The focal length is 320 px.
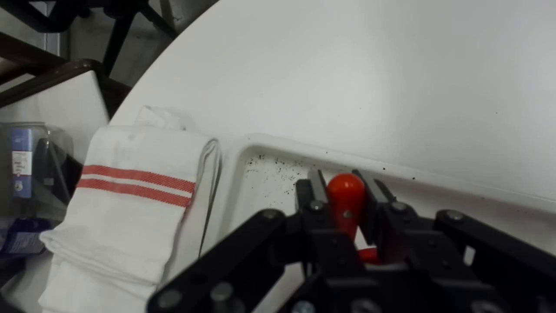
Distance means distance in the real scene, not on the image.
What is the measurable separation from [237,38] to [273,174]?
16.5 centimetres

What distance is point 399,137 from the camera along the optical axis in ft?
1.020

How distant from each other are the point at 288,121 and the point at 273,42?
9.3 cm

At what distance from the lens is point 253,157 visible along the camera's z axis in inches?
12.99

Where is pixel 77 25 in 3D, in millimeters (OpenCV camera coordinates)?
(-897, -590, 1435)

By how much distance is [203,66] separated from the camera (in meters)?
0.368

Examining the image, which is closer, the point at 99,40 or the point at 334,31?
the point at 334,31

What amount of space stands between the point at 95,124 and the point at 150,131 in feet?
1.059

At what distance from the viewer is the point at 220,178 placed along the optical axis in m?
0.311

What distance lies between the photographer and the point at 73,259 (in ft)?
0.989

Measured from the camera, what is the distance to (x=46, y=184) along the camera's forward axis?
1.730ft

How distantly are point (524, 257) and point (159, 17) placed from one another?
51.77 inches

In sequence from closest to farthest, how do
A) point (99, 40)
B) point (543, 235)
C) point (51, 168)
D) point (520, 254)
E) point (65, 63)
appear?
point (520, 254) < point (543, 235) < point (51, 168) < point (65, 63) < point (99, 40)

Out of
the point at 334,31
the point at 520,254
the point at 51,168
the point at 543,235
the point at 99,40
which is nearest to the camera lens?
the point at 520,254

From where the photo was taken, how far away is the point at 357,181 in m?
0.152

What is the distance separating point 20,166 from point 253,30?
1.457ft

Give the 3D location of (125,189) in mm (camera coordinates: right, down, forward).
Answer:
(-148, 32, 311)

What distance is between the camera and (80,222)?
1.028 feet

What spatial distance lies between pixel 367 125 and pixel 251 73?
13.8cm

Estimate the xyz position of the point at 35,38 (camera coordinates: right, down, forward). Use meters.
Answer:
(-1.009, -0.490, 1.330)

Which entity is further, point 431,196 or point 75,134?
point 75,134

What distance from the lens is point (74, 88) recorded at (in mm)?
566
